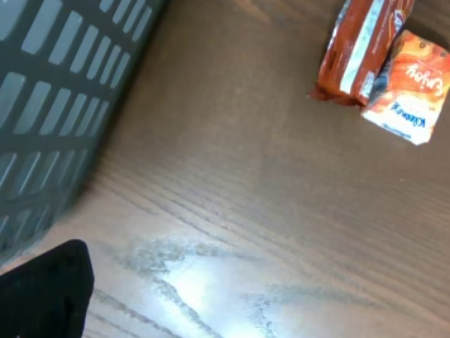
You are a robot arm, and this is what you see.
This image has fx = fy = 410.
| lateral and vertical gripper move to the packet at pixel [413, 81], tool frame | 9.5 centimeters to the right / 3.6 centimeters down |
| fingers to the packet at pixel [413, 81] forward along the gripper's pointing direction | 21.5 centimeters |
